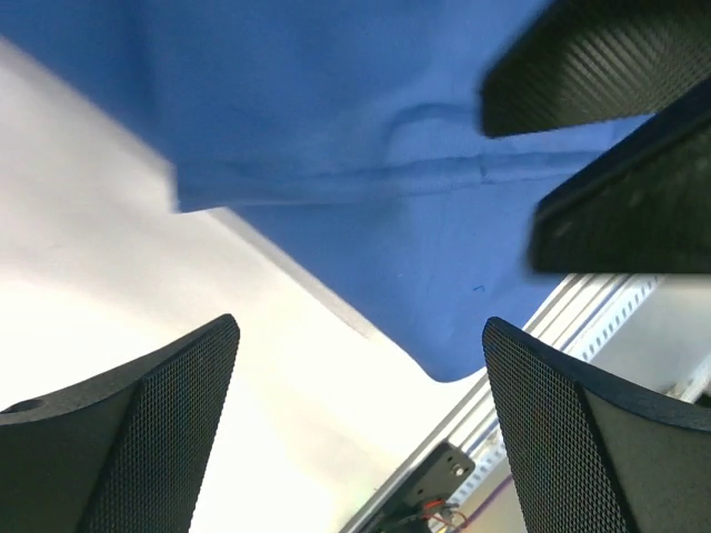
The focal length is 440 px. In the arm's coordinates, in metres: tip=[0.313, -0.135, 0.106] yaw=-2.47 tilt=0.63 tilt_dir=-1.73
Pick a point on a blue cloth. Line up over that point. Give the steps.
Blue cloth: at (317, 117)
Spot straight below the gripper: (298, 264)
Gap right in the image: about -0.001 m
Gap up in the image: about 0.066 m
Image right, in the arm's axes = (cos(yaw), sin(yaw)) = (cos(-2.47), sin(-2.47)) = (-0.783, -0.622)
Image up, in the arm's axes = (-sin(yaw), cos(yaw)) = (0.622, -0.783)
Move = gap right * image right + gap up * image up = -0.001 * (-0.783, -0.622) + 0.066 * (0.622, -0.783) = (0.042, -0.051) m
Goal = tip + move = (0.313, -0.135) + (0.042, -0.051) = (0.355, -0.186) m
Length of the move = sqrt(0.042^2 + (-0.051)^2) = 0.066 m
Lined up before the move (within 0.02 m)? 0.066 >= 0.02, so no
